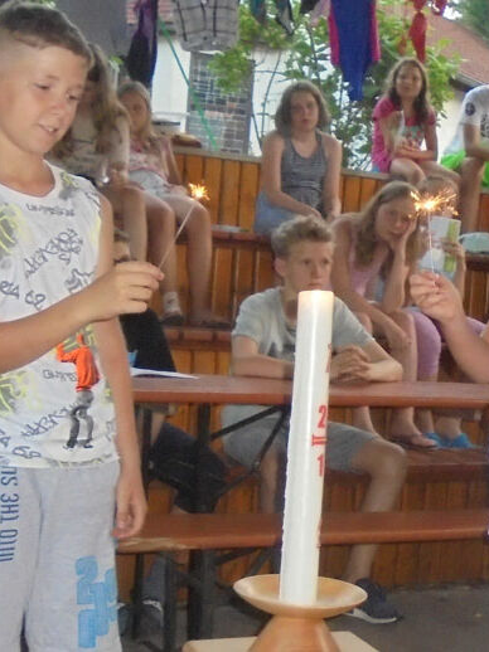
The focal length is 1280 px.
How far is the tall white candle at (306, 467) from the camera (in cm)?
104.2
